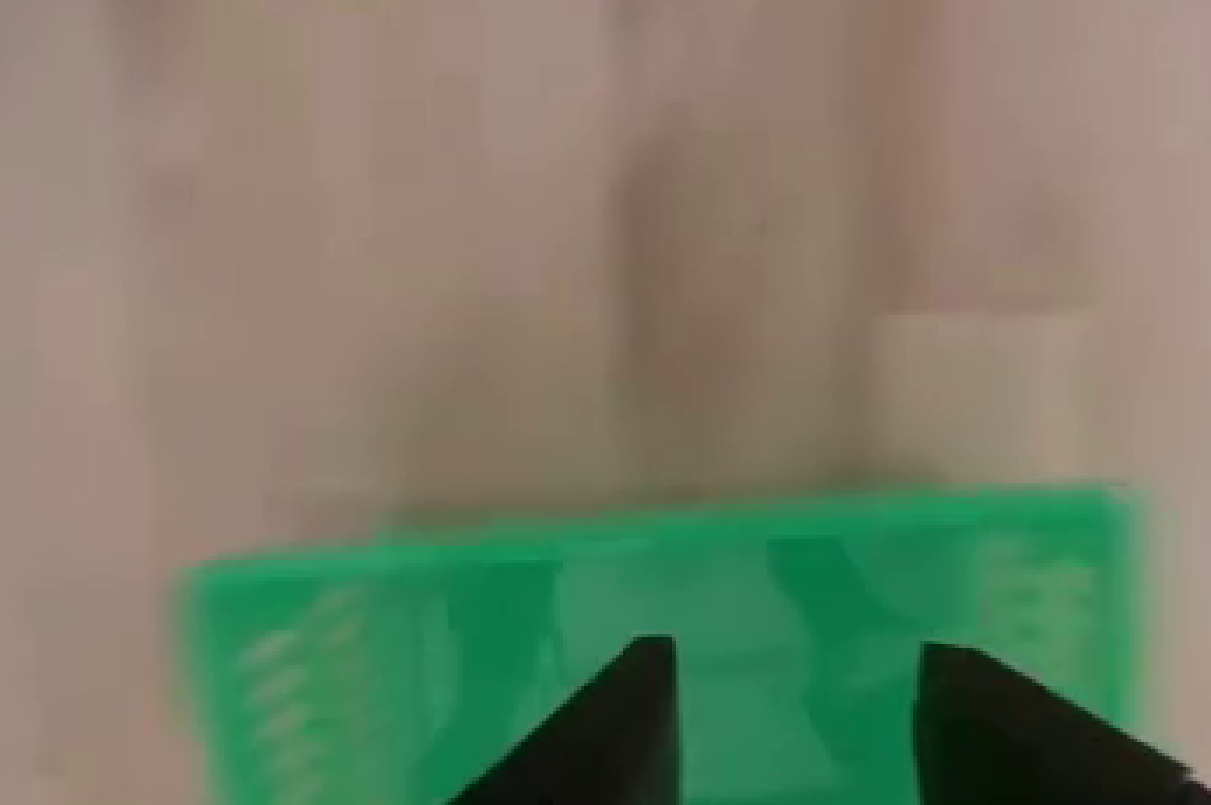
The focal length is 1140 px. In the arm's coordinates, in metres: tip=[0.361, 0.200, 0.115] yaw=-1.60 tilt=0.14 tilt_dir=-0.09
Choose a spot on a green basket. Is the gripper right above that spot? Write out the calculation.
Green basket: pixel (386, 652)
Going straight down, the gripper lands at: (753, 442)
Gap right in the image ≈ -0.076 m
Gap up in the image ≈ -0.044 m
Image right, in the arm's axes = (cos(yaw), sin(yaw)) = (cos(-1.60), sin(-1.60)) = (-0.029, -1.000)
Image up, in the arm's axes = (-sin(yaw), cos(yaw)) = (1.000, -0.029)
Move = gap right · image right + gap up · image up = -0.076 · (-0.029, -1.000) + (-0.044) · (1.000, -0.029) = (-0.042, 0.077) m
Goal = tip + move = (0.361, 0.200) + (-0.042, 0.077) = (0.319, 0.277) m
Length of the move = √((-0.042)² + 0.077²) = 0.088 m
Lined up (within 0.02 m)? 0.088 ≥ 0.02, so no
